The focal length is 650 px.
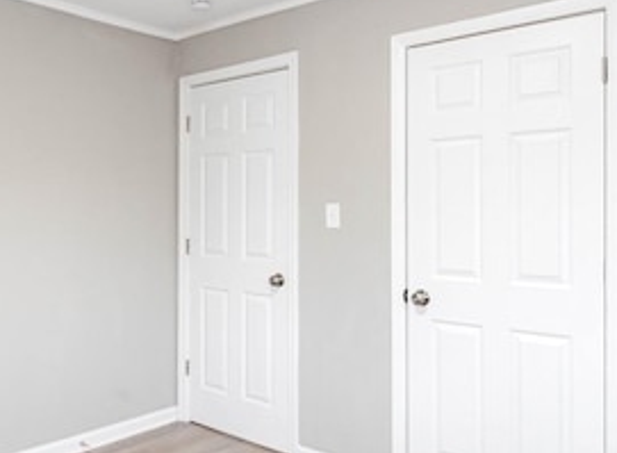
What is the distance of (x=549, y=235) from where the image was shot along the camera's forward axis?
288cm

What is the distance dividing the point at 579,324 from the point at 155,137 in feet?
8.34

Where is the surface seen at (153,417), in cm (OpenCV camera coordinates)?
(-100, 120, 398)

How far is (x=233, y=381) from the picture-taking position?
155 inches

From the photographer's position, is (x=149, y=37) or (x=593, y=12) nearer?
(x=593, y=12)

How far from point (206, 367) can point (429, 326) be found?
155cm

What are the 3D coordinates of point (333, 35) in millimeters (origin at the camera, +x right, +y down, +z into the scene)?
(102, -1008, 3441)

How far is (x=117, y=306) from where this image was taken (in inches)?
148

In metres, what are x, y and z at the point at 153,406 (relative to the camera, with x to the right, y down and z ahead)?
(-1.00, 1.13, 3.99)

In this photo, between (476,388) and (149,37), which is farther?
(149,37)

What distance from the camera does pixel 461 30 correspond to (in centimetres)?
305

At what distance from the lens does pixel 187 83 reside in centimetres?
409

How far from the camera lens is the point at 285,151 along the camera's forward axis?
365 centimetres

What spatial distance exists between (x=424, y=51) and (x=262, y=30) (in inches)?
40.2

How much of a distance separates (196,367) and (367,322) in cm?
133

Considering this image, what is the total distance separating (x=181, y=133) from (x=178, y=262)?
85 centimetres

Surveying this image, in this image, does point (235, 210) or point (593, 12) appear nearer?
point (593, 12)

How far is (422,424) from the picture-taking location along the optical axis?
10.6ft

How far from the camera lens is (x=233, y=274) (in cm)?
391

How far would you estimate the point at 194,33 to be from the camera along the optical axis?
405 centimetres

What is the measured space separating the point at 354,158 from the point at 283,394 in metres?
1.39
